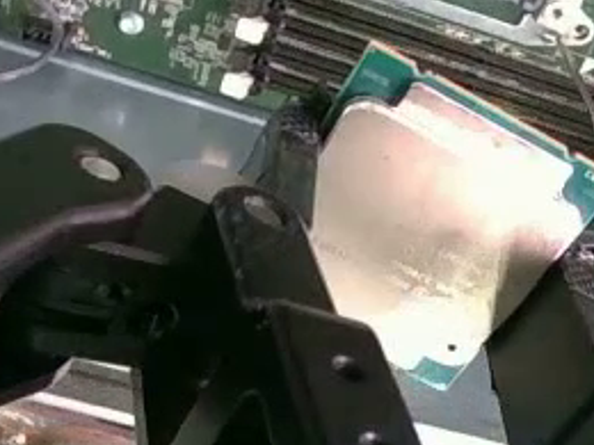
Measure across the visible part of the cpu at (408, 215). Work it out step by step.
Real size ≈ 4.2 cm
Endpoints: (315, 161), (530, 286)
Apparent size = sqrt((530 - 315)^2 + (286 - 161)^2) = 249 px
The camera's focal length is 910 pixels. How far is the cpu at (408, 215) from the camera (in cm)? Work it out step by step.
Distance from the camera = focal length * real size / apparent size = 910 * 4.2 / 249 = 15.3 cm
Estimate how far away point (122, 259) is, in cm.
10.2
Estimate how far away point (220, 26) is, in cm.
31.0
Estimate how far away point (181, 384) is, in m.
0.107
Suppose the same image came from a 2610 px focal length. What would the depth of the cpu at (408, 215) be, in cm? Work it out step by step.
Distance from the camera = focal length * real size / apparent size = 2610 * 4.2 / 249 = 44.0 cm
